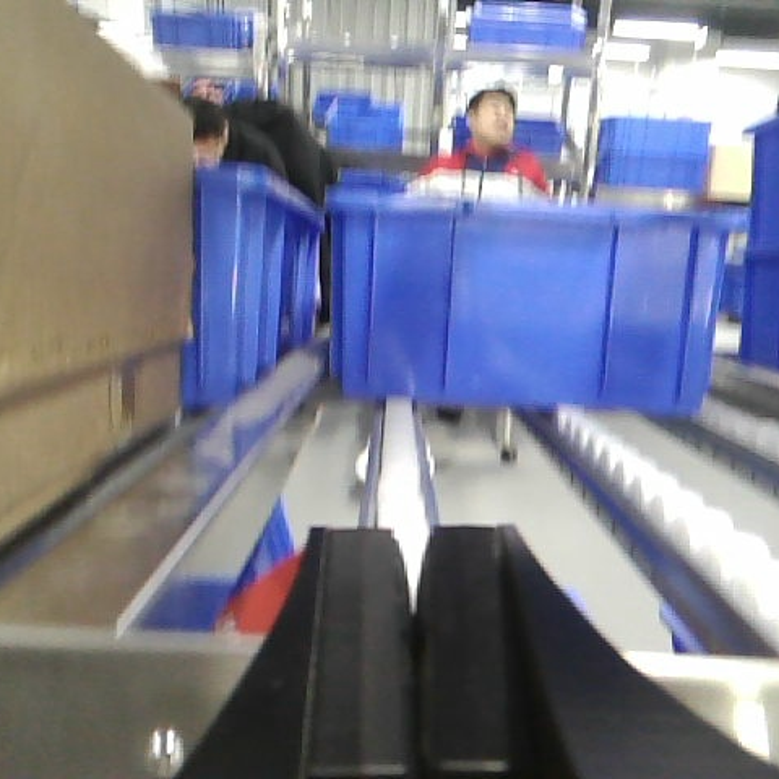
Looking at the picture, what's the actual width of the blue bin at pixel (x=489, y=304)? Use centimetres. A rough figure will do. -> 17 cm
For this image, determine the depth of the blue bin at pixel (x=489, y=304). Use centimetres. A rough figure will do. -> 68 cm
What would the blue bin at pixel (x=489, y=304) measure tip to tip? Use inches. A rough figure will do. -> 13 in
